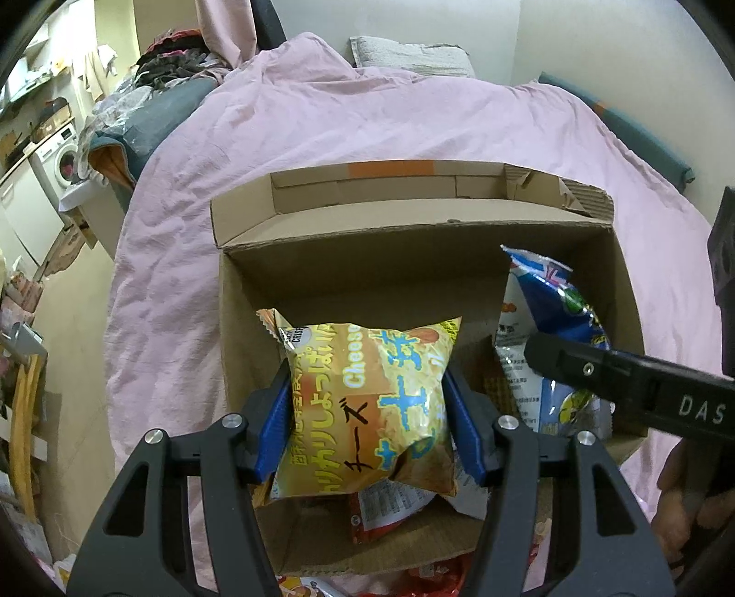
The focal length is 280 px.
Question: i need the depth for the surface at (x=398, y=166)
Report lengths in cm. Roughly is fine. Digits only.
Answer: 29

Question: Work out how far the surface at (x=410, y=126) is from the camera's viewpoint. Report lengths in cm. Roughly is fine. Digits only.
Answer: 56

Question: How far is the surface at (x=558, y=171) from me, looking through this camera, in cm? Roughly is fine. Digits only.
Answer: 45

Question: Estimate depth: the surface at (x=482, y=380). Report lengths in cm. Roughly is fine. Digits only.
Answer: 21

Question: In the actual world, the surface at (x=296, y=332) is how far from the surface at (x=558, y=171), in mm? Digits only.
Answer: 616

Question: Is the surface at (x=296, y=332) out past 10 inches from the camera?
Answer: No

